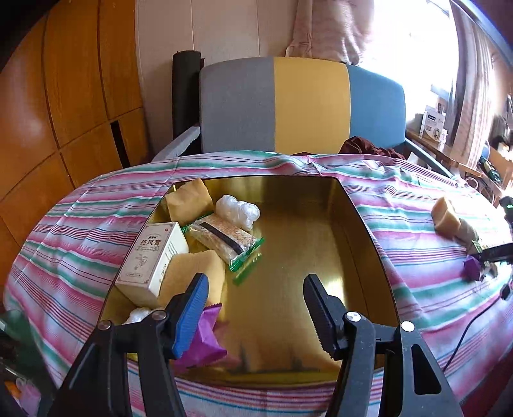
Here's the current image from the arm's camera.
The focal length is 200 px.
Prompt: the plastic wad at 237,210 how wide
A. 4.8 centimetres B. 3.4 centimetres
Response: B. 3.4 centimetres

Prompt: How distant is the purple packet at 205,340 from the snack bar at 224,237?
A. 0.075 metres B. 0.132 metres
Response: B. 0.132 metres

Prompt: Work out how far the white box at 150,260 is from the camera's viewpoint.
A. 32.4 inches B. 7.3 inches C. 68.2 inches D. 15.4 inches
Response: B. 7.3 inches

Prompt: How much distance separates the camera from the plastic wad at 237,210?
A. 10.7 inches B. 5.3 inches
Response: A. 10.7 inches

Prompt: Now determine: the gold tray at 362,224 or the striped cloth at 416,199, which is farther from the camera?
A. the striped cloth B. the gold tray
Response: A. the striped cloth

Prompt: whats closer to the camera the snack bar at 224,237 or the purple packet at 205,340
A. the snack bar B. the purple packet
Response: B. the purple packet

